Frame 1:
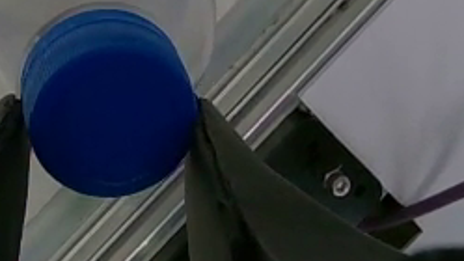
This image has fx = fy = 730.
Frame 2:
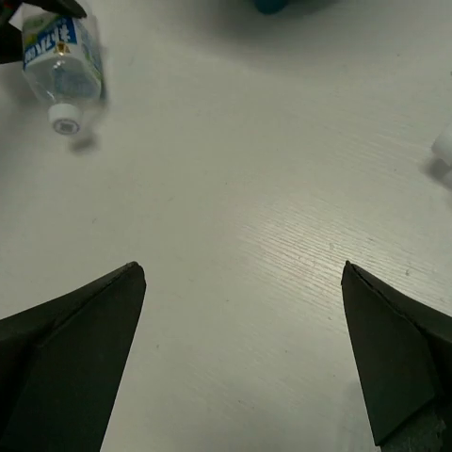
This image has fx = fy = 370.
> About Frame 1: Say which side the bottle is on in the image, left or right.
left
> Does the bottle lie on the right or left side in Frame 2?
left
